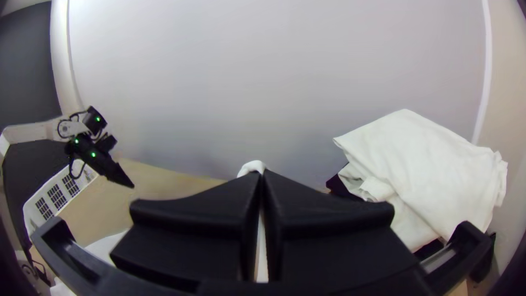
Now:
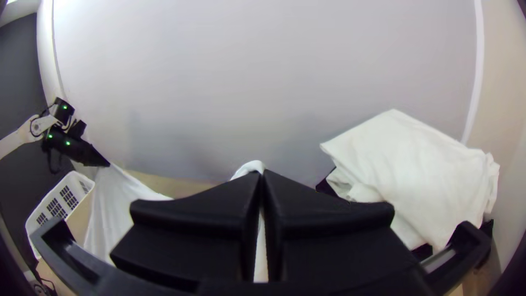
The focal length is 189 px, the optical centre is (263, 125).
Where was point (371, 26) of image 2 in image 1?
[382, 26]
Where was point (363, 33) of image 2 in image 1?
[375, 33]
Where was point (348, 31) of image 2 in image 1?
[360, 31]
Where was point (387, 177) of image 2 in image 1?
[399, 170]
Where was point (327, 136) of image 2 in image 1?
[339, 132]
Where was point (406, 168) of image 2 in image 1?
[418, 161]
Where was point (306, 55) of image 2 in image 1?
[319, 53]
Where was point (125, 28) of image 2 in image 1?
[140, 22]
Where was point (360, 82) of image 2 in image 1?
[372, 81]
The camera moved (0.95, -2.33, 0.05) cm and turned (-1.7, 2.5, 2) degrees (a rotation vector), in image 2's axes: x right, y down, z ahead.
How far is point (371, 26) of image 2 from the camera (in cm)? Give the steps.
Same point in image 1: (382, 26)
Lens distortion: too large to triangulate
Depth ≈ 33.2 cm
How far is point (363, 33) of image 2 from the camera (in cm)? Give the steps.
Same point in image 1: (375, 33)
Lens distortion: too large to triangulate
Depth ≈ 34.5 cm
